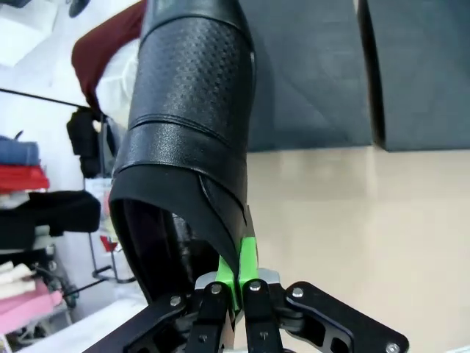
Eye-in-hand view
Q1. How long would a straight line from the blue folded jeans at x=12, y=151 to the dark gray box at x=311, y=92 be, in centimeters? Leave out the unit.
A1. 107.5

